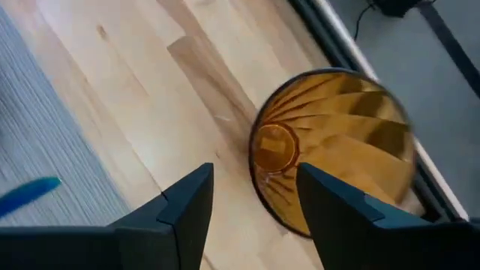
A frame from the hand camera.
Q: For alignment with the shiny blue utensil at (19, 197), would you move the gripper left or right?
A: Left, no doubt.
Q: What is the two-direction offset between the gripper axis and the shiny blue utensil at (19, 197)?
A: Move the gripper 24.2 centimetres left and 9.4 centimetres down.
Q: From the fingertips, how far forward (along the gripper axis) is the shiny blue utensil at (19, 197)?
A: Around 11.9 centimetres to go.
